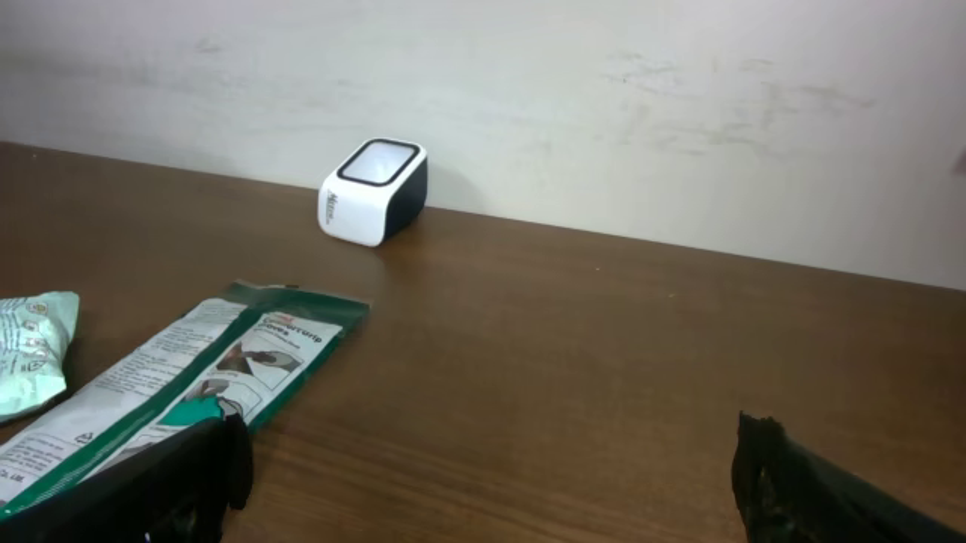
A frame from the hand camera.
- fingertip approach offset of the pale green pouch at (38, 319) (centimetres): 20.0
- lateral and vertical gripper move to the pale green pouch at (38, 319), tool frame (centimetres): left 28.8, then down 8.9
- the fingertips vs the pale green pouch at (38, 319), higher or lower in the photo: lower
